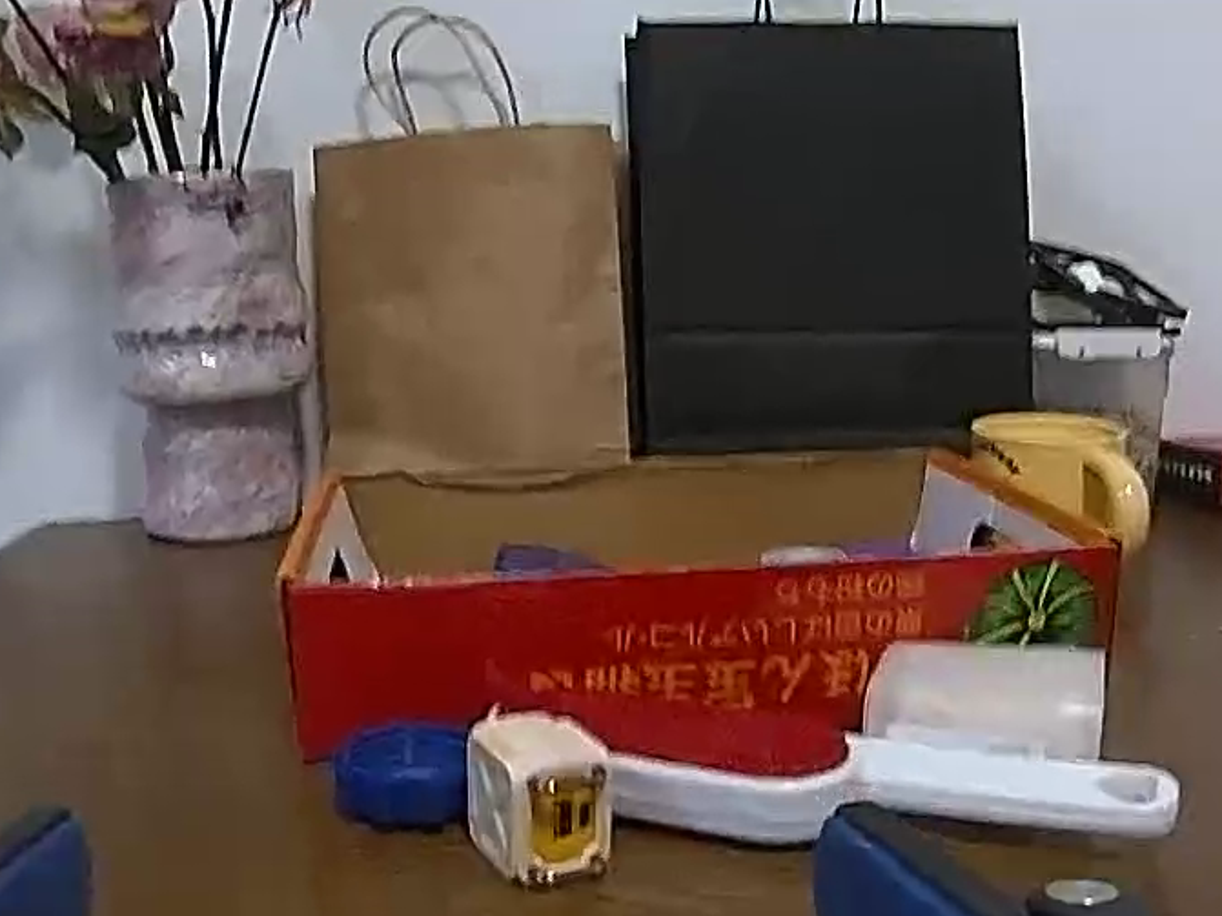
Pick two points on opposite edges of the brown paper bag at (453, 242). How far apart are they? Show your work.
Real size ≈ 20.8 cm
Endpoints: (314, 249), (618, 235)
Size in pixels = √((618 − 314)² + (249 − 235)²) = 304 px
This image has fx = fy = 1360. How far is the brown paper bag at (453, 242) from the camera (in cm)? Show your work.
Distance from the camera = focal length × real size / size in pixels = 1360 × 20.8 / 304 = 93.1 cm
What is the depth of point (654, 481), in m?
0.715
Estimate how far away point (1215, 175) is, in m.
0.894
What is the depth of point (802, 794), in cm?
40.7
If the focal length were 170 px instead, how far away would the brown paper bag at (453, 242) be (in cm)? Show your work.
Distance from the camera = focal length × real size / size in pixels = 170 × 20.8 / 304 = 11.6 cm
